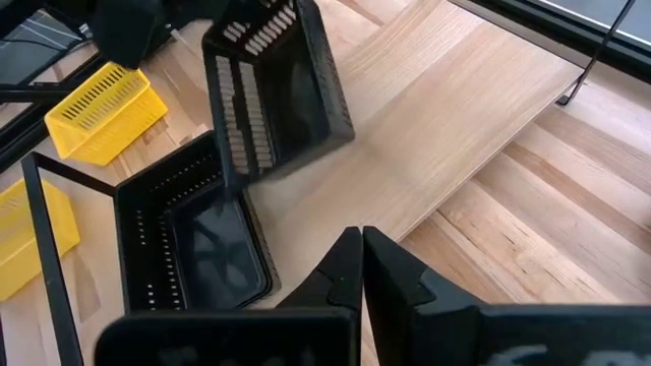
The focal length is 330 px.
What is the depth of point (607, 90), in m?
0.325
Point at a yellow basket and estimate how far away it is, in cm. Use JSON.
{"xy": [118, 92], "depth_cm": 51.9}
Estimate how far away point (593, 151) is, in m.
0.306
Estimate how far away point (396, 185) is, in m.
0.303
